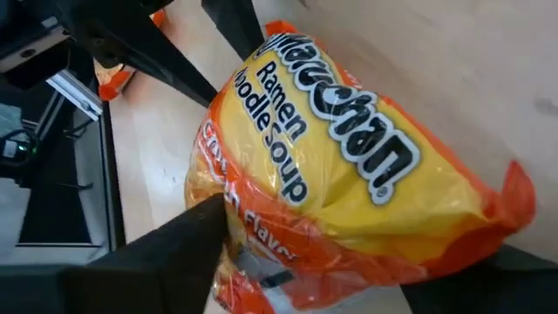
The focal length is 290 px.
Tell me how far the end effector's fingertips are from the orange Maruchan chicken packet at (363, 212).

4.6cm in a straight line.

